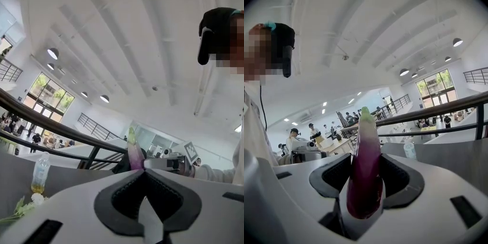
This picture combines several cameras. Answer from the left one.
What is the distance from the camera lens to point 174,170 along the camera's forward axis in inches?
7.31

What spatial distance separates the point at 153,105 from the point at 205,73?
311.1 centimetres

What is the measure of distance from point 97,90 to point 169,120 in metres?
5.416

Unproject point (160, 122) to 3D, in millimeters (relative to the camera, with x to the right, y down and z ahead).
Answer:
(1825, 6, 3892)

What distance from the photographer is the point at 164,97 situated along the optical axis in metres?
3.680

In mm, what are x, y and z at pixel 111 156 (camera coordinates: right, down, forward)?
(-413, 1264, 3224)

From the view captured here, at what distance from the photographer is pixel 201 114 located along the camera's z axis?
2.589 m

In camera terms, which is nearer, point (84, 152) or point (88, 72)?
point (84, 152)

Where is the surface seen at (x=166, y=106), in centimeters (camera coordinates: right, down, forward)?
(218.0, -80.0, 395.3)

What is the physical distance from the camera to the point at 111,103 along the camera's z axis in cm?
629.5

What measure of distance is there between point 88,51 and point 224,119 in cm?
628.4

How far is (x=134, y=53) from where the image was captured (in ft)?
8.787

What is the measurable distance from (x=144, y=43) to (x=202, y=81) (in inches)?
78.10

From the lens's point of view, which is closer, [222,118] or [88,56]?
[222,118]

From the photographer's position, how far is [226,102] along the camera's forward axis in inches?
56.74

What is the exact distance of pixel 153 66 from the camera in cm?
266.1

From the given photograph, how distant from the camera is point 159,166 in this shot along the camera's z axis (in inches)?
6.96

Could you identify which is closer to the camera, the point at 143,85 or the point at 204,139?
the point at 204,139

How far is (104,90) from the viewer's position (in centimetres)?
609.0

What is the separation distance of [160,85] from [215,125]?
2.865 meters

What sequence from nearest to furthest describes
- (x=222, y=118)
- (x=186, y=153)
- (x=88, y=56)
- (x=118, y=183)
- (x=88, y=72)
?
(x=118, y=183) < (x=186, y=153) < (x=222, y=118) < (x=88, y=56) < (x=88, y=72)

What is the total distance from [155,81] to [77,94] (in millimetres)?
5676

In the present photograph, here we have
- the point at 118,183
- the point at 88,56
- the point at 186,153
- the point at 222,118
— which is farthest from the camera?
the point at 88,56
